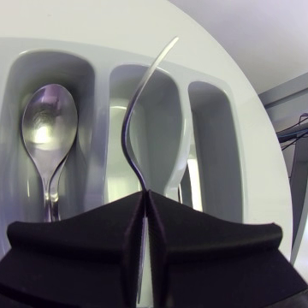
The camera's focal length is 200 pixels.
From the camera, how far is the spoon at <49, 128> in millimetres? 124 mm
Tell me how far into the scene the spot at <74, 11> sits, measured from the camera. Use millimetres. 172 mm
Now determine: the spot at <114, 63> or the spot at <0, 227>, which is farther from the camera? The spot at <114, 63>
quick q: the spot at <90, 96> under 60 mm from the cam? No
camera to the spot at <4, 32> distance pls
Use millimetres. 125 mm
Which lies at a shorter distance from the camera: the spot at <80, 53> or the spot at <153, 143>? The spot at <80, 53>
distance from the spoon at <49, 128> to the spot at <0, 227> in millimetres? 78 mm
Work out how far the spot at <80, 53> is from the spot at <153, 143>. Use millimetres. 96 mm
